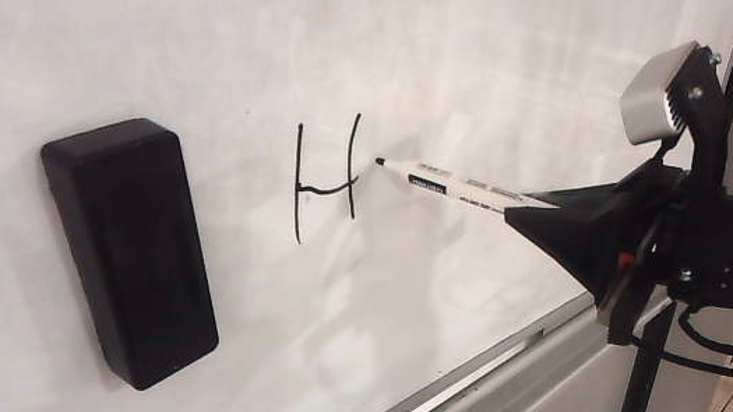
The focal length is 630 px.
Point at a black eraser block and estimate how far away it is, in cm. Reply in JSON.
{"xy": [130, 250], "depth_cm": 28.2}
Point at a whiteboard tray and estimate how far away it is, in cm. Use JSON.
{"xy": [496, 404], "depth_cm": 65.9}
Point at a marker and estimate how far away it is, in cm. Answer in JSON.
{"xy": [446, 180], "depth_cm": 40.9}
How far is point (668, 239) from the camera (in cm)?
32.0
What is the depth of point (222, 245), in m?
0.354
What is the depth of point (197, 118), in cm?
31.2
